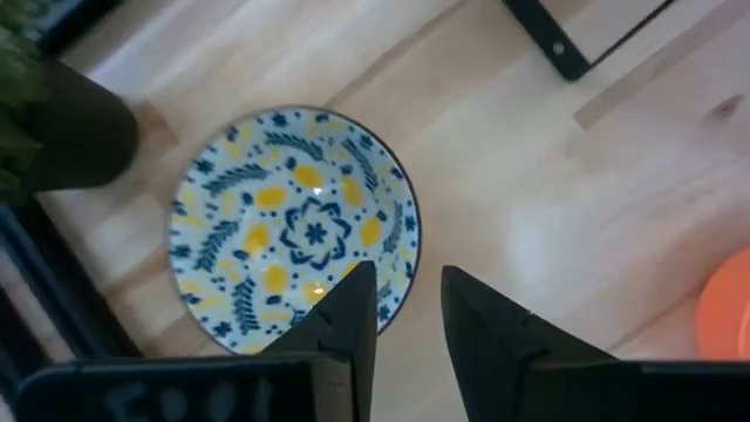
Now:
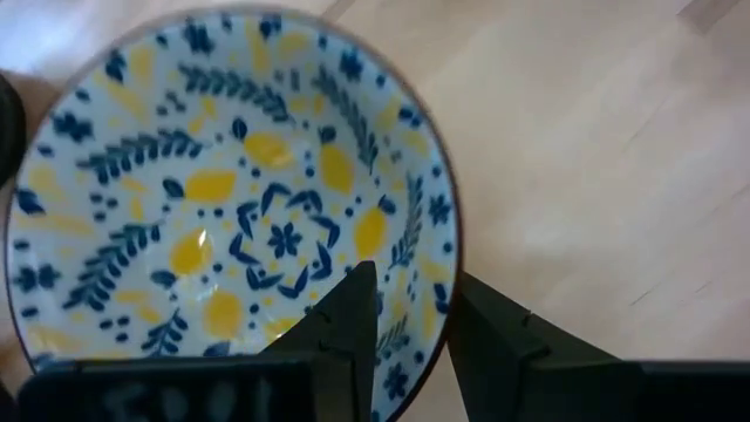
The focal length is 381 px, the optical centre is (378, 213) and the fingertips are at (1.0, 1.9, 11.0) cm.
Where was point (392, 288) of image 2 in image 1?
[383, 265]
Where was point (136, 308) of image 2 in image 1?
[227, 272]
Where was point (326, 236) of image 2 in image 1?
[342, 231]
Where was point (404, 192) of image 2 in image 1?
[392, 209]
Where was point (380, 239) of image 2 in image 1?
[376, 235]
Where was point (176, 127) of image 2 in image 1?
[254, 162]
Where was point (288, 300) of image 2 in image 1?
[317, 271]
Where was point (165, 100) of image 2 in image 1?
[252, 149]
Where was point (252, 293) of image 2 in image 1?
[294, 266]
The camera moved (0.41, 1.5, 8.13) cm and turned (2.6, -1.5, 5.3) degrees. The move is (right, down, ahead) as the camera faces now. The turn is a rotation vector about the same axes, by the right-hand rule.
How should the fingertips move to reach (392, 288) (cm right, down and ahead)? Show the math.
In image 1: (383, 265)
Lens distortion: small
Corrected for the turn = (383, 265) rotated by (-2.6, 1.5, -5.3) degrees = (399, 282)
Disparity in x = 399 − 392 = 7 px, too small to triangulate
Estimated depth ≈ 11.8 cm
Right of the camera = (x − centre x) × depth ÷ focal length = (392 − 378) × 11.8 ÷ 381 = 0.4 cm
Down from the camera = (y − centre y) × depth ÷ focal length = (288 − 213) × 11.8 ÷ 381 = 2.3 cm
Offset = (right, down, depth) − fingertips = (0.4, 2.3, 11.8) − (1.0, 1.9, 11.0) = (-0.6, 0.4, 0.8) cm
Would the fingertips close on that exact spot? maybe
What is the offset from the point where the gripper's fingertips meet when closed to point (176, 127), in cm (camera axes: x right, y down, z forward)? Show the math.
In image 1: (254, 162)
Lens distortion: small
Corrected for the turn = (254, 162) rotated by (-2.6, 1.5, -5.3) degrees = (262, 191)
Disparity in x = 262 − 176 = 86 px
Pixels from centre = 262 − 378 = -116 px
Depth = (focal length × move right − pixels from centre × move ahead) ÷ disparity = (381 × 0.41 − (-116) × 8.13) ÷ 86 = (156.21 − (-943.08)) ÷ 86 = 1099.29 ÷ 86 = 12.8 cm
Right of the camera = (x − centre x) × depth ÷ focal length = (176 − 378) × 12.8 ÷ 381 = -6.8 cm
Down from the camera = (y − centre y) × depth ÷ focal length = (127 − 213) × 12.8 ÷ 381 = -2.9 cm
Offset = (right, down, depth) − fingertips = (-6.8, -2.9, 12.8) − (1.0, 1.9, 11.0) = (-7.8, -4.8, 1.8) cm
Would the fingertips close on that exact spot? no
